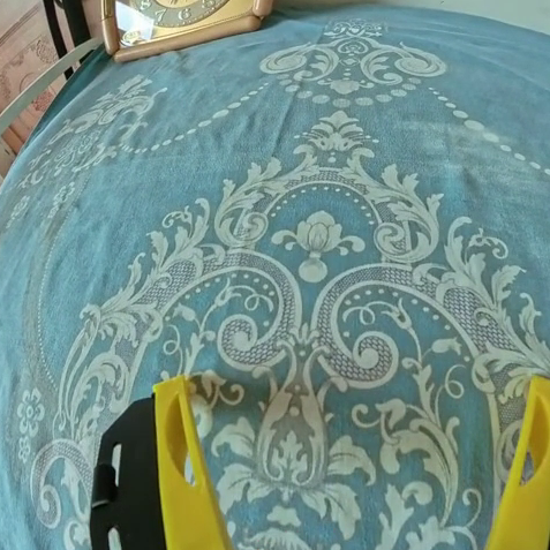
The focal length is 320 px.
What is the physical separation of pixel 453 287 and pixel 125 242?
0.382m

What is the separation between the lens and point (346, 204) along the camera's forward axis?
0.348 m

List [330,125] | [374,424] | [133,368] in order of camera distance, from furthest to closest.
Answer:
1. [330,125]
2. [133,368]
3. [374,424]

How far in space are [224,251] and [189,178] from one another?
0.502 ft

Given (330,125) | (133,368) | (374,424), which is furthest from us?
(330,125)

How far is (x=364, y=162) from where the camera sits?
381mm

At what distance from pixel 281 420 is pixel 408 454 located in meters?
0.105

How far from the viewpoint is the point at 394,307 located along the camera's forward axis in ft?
0.885

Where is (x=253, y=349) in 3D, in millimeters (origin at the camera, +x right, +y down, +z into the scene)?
(-20, 64, 280)

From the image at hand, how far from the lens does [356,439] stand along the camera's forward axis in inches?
8.49

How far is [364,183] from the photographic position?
36.0 cm

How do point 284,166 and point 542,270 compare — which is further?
point 284,166

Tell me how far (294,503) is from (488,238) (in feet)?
1.025

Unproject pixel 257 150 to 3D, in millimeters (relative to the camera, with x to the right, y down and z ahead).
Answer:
(-28, -168, 437)

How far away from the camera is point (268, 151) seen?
43.1 centimetres

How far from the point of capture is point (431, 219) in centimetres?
31.4

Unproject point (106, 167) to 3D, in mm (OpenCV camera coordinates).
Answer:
(-294, -198, 535)

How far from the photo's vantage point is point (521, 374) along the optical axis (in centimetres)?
20.7

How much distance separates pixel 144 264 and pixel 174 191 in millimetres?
113

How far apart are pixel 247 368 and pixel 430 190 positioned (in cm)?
27.2

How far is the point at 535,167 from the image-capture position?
0.332 m

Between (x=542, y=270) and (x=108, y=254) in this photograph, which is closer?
(x=542, y=270)
